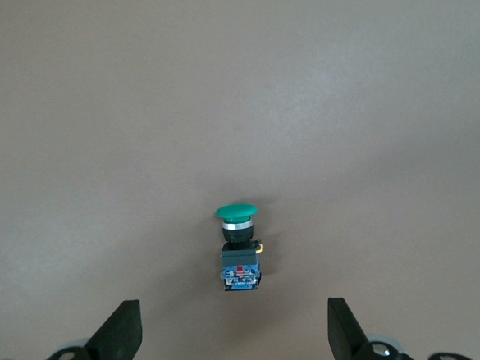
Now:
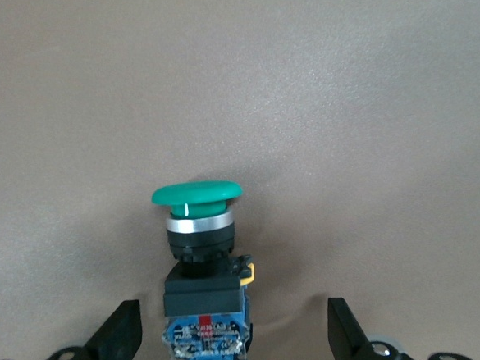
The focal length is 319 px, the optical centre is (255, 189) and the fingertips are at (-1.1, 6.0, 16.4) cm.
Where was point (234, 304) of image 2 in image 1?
[253, 261]
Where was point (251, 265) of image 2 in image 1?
[261, 244]
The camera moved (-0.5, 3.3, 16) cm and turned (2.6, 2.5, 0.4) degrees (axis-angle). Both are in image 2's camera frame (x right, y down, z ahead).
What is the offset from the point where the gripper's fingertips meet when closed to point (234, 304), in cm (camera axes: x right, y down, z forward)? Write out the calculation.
Same point in image 1: (253, 261)
Lens distortion: small
With the camera's turn undone = (253, 261) rotated by (-2.6, -2.5, -0.4) degrees = (240, 277)
Parallax in y = 277 - 304 = -27 px
Pixels from centre = 277 - 189 = 88 px
Depth = (focal length * move down - pixels from centre * move ahead) / parallax = (319 * 3.3 - 88 * 16) / (-27) = (1052.7 - 1408) / (-27) = -355.3 / (-27) = 13.2 cm
Right of the camera = (x - centre x) * depth / focal length = (234 - 255) * 13.2 / 319 = -0.9 cm
Down from the camera = (y - centre y) * depth / focal length = (304 - 189) * 13.2 / 319 = 4.8 cm
From the fingertips = (right, down, depth) - fingertips = (-0.9, 4.8, 13.2) - (-1.1, 6.0, 16.4) = (0.2, -1.2, -3.2) cm
Is that point where the fingertips would close? maybe
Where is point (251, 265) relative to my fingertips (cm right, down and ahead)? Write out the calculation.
Same point in image 1: (261, 244)
Lens distortion: small
With the camera's turn undone = (261, 244) rotated by (-2.6, -2.5, -0.4) degrees = (248, 259)
Parallax in y = 259 - 265 = -6 px, too small to triangulate
Depth: about 15.0 cm
Right of the camera = (x - centre x) * depth / focal length = (251 - 255) * 15.0 / 319 = -0.2 cm
Down from the camera = (y - centre y) * depth / focal length = (265 - 189) * 15.0 / 319 = 3.6 cm
From the fingertips = (right, down, depth) - fingertips = (-0.2, 3.6, 15.0) - (-1.1, 6.0, 16.4) = (0.9, -2.4, -1.4) cm
Is that point where the fingertips would close? no
